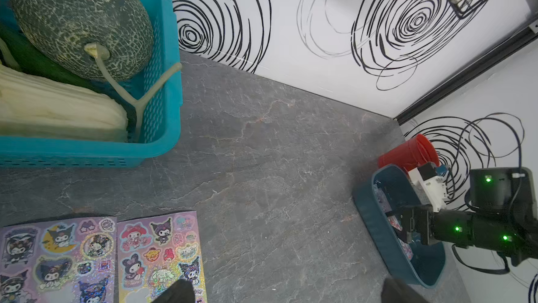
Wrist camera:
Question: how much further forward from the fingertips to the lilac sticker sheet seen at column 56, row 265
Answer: 0.081 metres

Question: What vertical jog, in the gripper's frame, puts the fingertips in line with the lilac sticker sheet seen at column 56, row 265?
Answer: down 0.083 metres

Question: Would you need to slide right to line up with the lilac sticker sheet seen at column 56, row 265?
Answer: no

